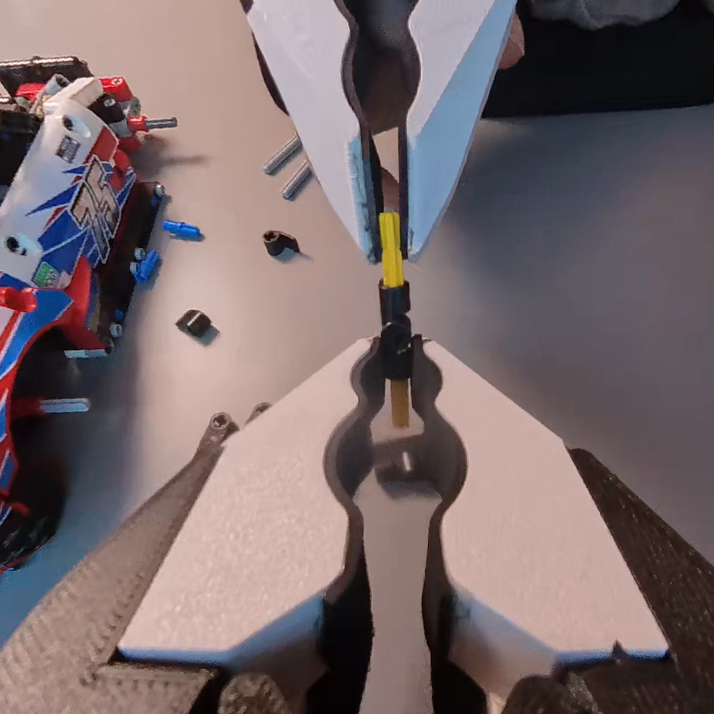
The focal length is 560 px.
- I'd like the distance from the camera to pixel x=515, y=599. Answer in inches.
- 2.6 inches
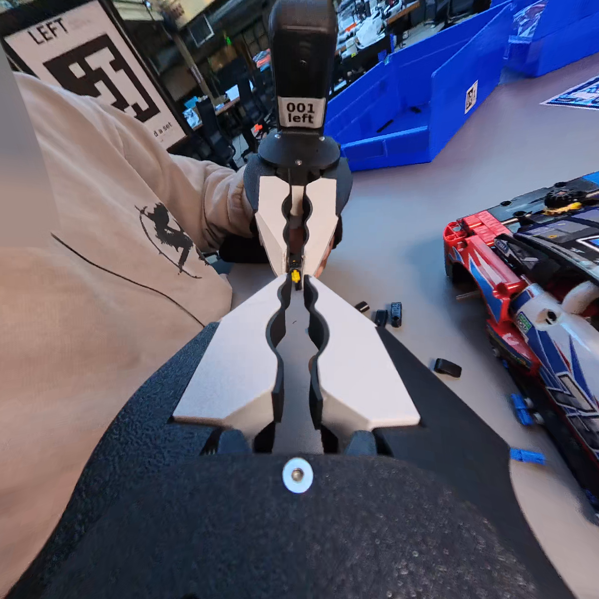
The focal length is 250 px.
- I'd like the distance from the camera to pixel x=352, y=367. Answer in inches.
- 3.0 inches
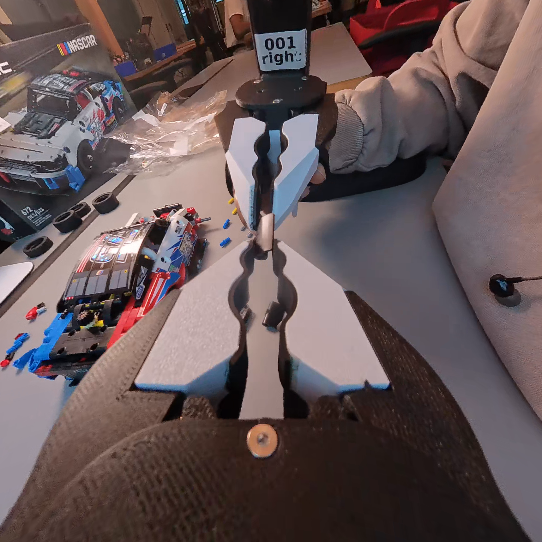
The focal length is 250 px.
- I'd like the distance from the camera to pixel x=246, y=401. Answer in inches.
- 7.6 inches
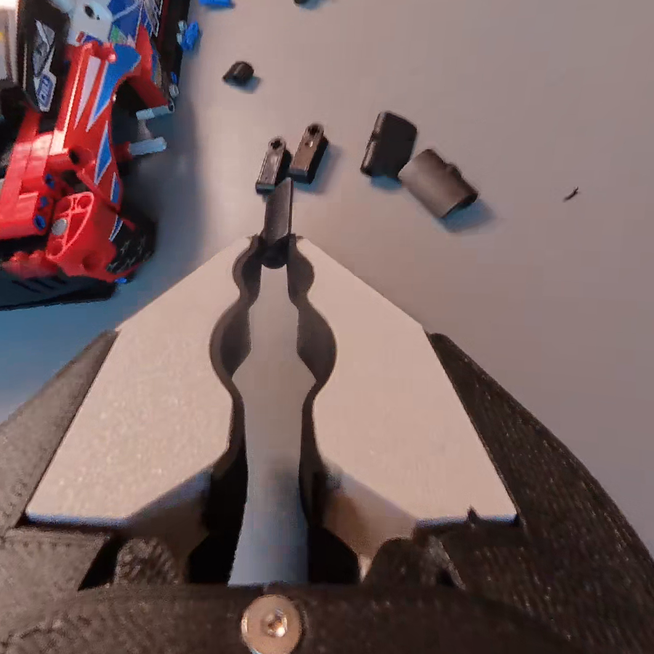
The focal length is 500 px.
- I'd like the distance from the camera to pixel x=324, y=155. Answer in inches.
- 7.4 inches
